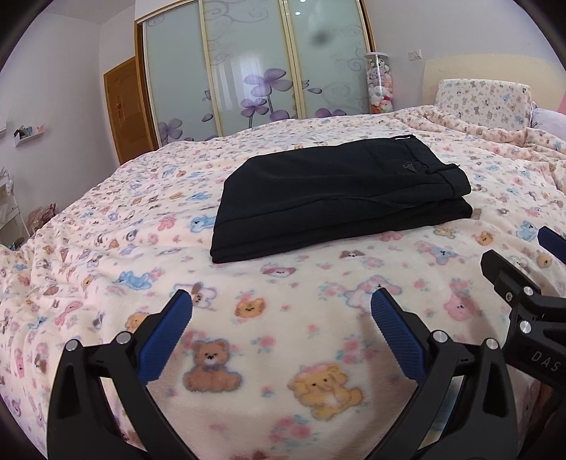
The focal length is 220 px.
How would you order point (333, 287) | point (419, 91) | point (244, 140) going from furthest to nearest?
1. point (419, 91)
2. point (244, 140)
3. point (333, 287)

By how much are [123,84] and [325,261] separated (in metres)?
3.469

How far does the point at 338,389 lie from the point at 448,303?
0.088 m

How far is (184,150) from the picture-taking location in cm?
89.0

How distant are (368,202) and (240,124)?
7.057ft

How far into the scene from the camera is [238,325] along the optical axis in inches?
5.02

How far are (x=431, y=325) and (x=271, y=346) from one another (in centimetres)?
9.4

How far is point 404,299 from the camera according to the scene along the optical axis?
11.9cm

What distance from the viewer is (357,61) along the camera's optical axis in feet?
5.449

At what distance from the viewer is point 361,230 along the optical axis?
19.9 centimetres

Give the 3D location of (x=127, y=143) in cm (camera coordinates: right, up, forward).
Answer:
(-222.6, 125.6, 235.2)

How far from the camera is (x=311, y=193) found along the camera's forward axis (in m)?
0.224

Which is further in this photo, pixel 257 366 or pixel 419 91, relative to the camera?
pixel 419 91

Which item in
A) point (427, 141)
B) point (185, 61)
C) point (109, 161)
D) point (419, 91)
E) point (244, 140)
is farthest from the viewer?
point (109, 161)

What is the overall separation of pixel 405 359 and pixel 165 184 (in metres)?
0.580

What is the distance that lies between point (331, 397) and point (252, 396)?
0.126 feet

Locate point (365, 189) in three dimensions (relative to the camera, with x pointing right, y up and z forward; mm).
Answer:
(86, 42, 211)

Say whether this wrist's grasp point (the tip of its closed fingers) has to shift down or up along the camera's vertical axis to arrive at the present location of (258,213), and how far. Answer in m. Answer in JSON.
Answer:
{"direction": "up", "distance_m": 0.052}

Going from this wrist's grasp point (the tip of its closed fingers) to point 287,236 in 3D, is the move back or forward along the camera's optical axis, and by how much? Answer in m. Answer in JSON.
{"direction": "forward", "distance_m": 0.069}

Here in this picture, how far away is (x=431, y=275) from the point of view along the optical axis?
0.430 feet

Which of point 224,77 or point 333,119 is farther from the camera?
point 224,77

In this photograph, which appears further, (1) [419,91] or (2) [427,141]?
(1) [419,91]

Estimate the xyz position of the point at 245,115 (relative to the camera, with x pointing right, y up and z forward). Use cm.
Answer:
(-36.9, 115.6, 195.0)

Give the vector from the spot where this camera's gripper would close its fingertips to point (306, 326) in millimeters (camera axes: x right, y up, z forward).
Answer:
(14, -21, -11)

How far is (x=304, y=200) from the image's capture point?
0.695ft

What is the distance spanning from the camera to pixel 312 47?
1592mm

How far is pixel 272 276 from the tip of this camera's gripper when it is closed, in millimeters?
40
